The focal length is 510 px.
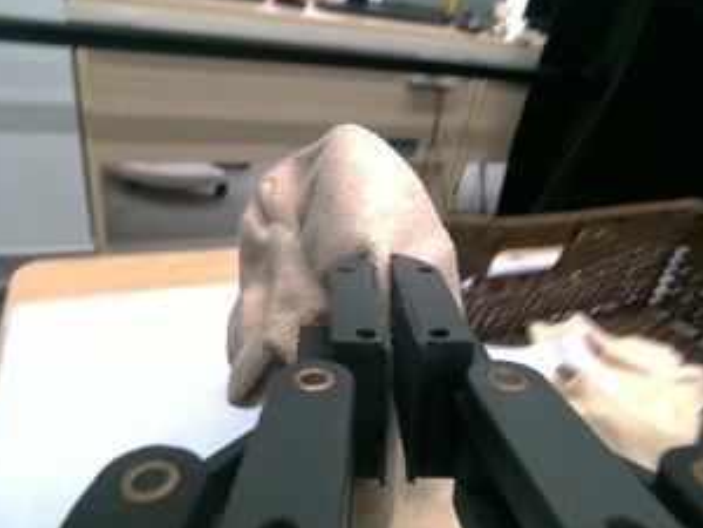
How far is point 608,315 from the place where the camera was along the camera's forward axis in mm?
503

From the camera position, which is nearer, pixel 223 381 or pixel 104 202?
pixel 223 381

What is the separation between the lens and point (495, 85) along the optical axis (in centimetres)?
171.1

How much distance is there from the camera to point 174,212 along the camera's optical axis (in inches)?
73.11

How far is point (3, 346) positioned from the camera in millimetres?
347

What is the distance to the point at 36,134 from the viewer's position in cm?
123.7

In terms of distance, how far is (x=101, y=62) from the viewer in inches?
48.54

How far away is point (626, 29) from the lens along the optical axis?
1438 mm

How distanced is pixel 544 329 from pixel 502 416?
0.416 metres

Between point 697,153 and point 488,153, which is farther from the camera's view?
point 488,153

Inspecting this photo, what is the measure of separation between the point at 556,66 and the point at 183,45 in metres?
1.080

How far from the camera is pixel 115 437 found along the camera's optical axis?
11.76 inches

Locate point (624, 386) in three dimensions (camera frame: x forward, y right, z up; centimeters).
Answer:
(39.2, 20.6, -9.3)

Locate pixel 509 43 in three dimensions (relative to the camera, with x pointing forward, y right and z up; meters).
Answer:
(1.695, 0.516, 0.722)

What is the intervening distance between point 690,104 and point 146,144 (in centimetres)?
149.2

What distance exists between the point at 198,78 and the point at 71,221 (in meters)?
0.534

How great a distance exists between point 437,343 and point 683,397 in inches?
15.67

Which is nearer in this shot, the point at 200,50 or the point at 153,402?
the point at 153,402

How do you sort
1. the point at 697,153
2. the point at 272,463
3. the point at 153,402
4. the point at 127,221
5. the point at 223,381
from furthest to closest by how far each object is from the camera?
1. the point at 127,221
2. the point at 697,153
3. the point at 223,381
4. the point at 153,402
5. the point at 272,463

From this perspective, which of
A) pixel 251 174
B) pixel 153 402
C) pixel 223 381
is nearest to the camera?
pixel 153 402

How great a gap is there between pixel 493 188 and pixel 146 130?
4.185 feet

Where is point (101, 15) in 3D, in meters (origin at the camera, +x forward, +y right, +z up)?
(1.167, -0.587, 0.583)

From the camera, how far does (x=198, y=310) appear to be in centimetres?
41.8
